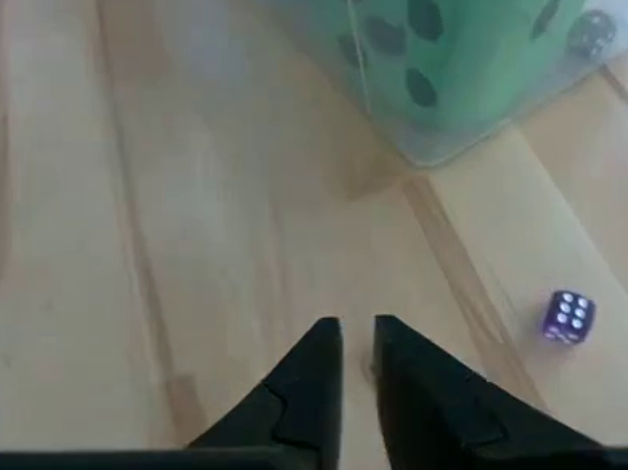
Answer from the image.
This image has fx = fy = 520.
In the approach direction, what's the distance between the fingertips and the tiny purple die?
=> 53 mm
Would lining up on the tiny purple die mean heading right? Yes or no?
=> yes
